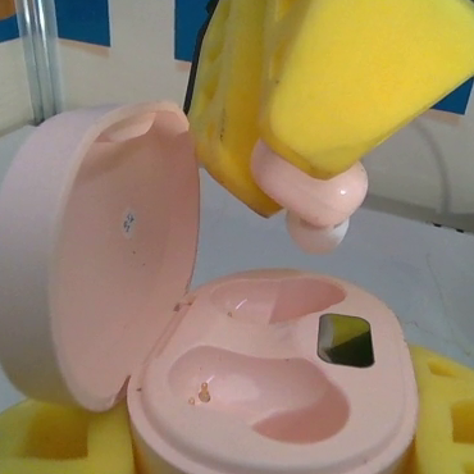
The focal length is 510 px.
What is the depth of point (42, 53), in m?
0.804
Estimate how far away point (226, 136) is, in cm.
9.2
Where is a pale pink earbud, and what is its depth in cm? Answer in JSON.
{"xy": [318, 205], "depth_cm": 8.4}
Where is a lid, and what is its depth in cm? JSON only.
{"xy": [91, 256], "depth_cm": 6.6}
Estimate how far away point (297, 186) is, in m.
0.083
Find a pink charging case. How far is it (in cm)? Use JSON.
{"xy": [245, 405], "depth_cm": 6.8}
